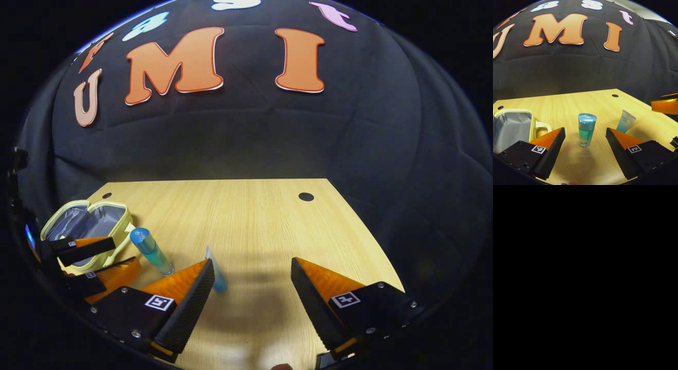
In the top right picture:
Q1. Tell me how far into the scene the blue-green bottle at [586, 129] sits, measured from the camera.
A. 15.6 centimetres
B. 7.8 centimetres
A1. A. 15.6 centimetres

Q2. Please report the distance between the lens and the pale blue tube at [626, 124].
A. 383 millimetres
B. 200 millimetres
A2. B. 200 millimetres

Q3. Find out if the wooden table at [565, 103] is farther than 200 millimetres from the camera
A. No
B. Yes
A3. B. Yes

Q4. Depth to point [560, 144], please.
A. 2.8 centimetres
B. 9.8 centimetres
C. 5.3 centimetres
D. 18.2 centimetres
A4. B. 9.8 centimetres

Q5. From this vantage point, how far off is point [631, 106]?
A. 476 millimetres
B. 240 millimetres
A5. A. 476 millimetres

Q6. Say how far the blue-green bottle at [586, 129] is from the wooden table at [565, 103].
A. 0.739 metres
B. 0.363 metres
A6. B. 0.363 metres

